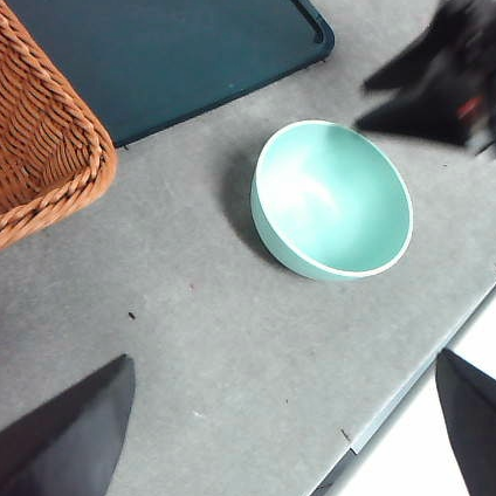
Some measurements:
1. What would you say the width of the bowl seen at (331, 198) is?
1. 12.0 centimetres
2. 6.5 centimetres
1
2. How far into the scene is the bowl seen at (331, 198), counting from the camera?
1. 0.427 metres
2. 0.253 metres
1
